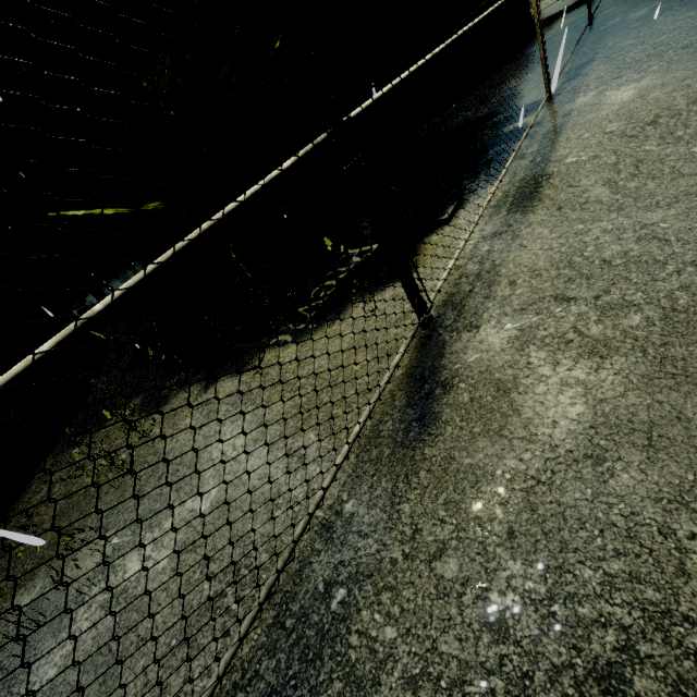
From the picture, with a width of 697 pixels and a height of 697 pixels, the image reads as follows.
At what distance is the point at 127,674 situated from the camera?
181 centimetres

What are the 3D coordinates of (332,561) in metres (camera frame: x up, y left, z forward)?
(-1.06, 0.08, 1.73)

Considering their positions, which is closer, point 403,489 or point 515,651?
point 515,651

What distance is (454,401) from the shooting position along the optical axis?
6.86ft

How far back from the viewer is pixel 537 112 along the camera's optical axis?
490cm

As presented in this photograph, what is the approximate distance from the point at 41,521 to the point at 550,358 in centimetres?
473

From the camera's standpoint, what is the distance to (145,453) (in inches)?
135

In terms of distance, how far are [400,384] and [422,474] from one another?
70 cm

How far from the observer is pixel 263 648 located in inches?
62.6

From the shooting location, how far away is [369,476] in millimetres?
1986

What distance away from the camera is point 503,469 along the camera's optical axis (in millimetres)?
1668

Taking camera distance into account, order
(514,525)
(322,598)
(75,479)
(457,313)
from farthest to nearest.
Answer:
(75,479) → (457,313) → (322,598) → (514,525)

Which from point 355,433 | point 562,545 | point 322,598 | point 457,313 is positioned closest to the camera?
point 562,545

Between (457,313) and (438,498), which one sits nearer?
(438,498)

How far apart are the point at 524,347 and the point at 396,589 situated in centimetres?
150

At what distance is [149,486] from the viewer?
2.98 metres

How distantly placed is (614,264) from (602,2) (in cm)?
1227

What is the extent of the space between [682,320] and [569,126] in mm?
3682

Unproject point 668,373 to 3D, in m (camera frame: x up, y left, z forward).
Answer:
(-0.12, -1.53, 1.67)

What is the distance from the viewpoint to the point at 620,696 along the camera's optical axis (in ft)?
3.47

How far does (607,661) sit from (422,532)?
722 mm

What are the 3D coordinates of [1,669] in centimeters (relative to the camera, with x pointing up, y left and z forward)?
(-209, 226, 227)
